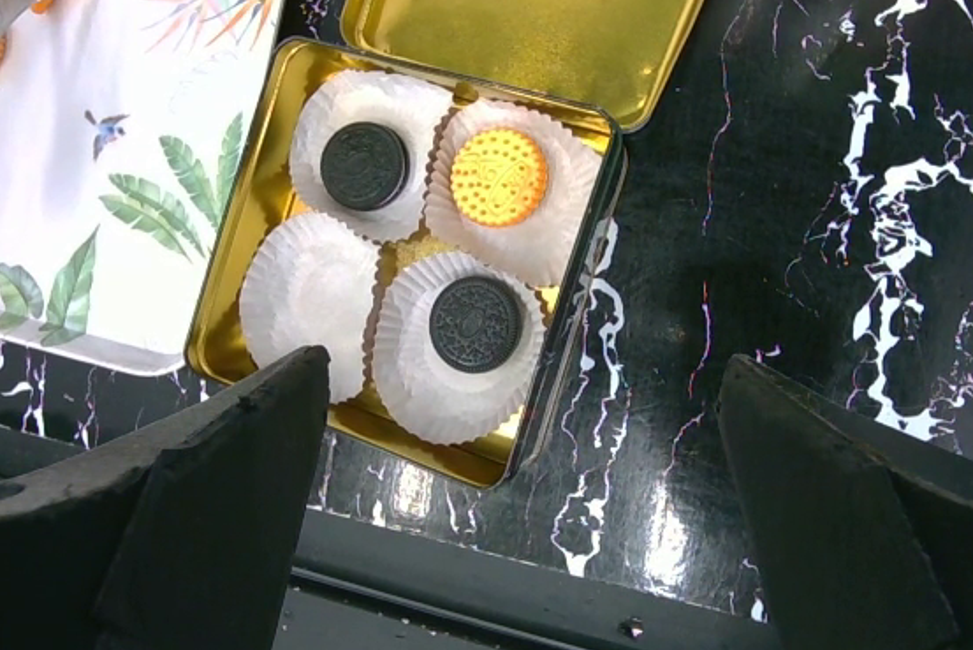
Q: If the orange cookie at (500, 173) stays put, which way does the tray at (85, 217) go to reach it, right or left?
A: right
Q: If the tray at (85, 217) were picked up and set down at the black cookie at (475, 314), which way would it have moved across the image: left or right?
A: right
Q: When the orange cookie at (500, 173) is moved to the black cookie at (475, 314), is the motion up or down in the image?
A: down
